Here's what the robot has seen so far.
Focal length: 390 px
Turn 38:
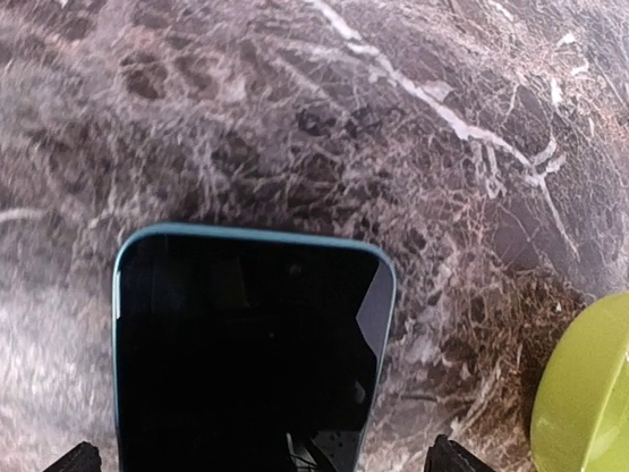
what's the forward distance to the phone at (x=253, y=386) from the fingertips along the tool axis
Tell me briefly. 0.025 m in the pointing direction.
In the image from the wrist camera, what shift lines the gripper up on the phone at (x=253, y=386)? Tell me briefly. Roughly 0.004 m to the left and 0.009 m up.
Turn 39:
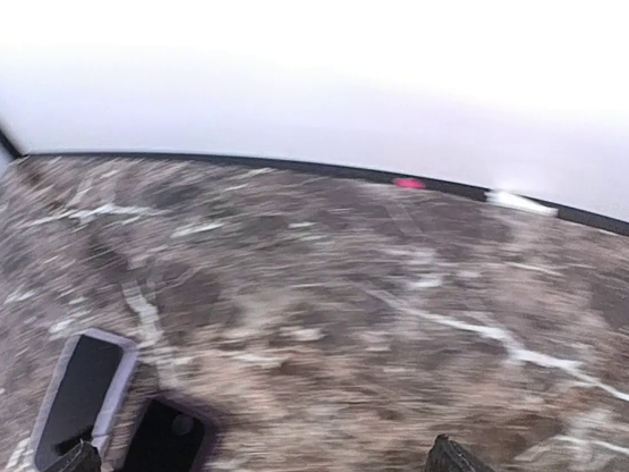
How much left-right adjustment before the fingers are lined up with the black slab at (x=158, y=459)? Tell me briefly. 0.083 m to the left, roughly.
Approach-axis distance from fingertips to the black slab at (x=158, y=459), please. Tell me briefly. Around 0.119 m to go.
